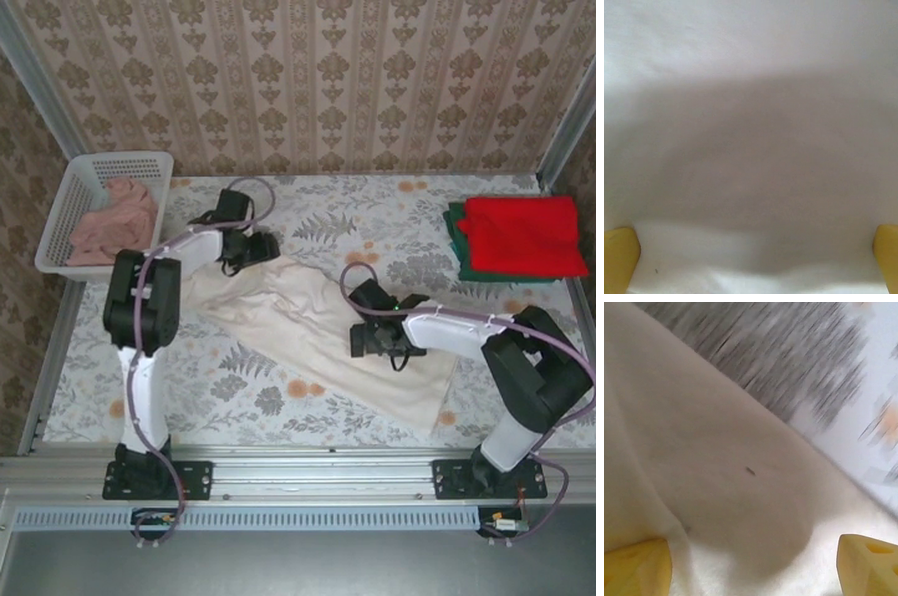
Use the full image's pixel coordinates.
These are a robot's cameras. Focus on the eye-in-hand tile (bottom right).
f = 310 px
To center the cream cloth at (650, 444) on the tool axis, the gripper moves 3.1 cm to the left and 3.0 cm up.
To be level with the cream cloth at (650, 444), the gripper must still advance 1.2 cm.
